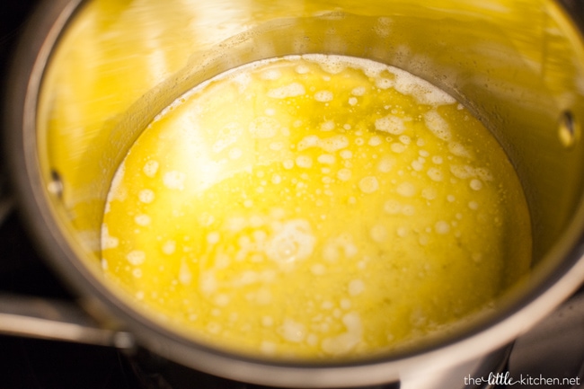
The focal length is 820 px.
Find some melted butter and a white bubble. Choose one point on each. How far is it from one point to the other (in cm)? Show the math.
Melted butter: pixel (317, 209), depth ≈ 30.5 cm
White bubble: pixel (287, 91), depth ≈ 33.0 cm
Gap in the image plane ≈ 4.8 cm
Depth gap = 33.0 − 30.5 = 2.5 cm
Distance = √(gap in the image plane² + depth gap²) = √(4.8² + 2.5²) = 5.4 cm
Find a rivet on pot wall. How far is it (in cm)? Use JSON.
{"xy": [568, 129], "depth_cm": 27.3}
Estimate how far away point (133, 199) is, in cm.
30.9
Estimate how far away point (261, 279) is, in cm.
29.2
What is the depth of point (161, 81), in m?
0.315
